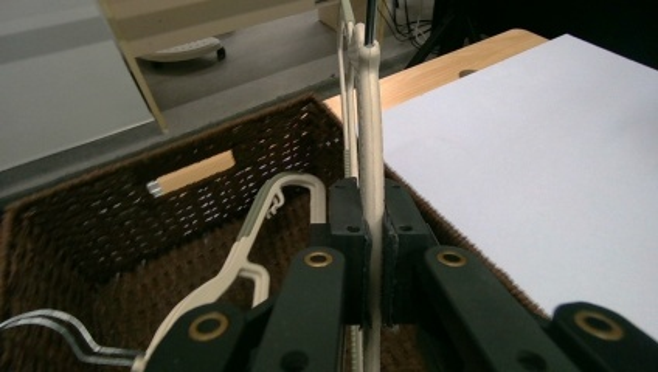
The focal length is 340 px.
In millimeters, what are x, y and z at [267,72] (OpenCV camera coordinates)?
(-313, -578, 1705)

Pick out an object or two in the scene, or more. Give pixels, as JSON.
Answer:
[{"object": "hanger", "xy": [368, 140]}]

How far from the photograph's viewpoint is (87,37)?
1.06 m

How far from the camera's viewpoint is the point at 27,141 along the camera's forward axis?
1135 millimetres

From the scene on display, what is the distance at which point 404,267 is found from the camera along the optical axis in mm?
80

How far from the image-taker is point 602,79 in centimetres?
56.0

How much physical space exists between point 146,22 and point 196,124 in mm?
419

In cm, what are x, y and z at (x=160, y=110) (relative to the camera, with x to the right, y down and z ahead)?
(-75.8, -33.8, 150.7)

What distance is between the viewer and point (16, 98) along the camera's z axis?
104.6 centimetres

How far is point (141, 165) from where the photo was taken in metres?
0.28

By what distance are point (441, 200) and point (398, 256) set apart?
33.3cm

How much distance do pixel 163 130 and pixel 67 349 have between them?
51.36 inches

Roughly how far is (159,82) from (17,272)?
5.470 feet

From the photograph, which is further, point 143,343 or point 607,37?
point 607,37

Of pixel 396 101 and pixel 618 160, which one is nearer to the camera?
pixel 618 160

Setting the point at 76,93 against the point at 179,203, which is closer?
the point at 179,203

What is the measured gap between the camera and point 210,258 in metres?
0.34

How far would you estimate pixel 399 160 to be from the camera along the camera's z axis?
1.435 ft
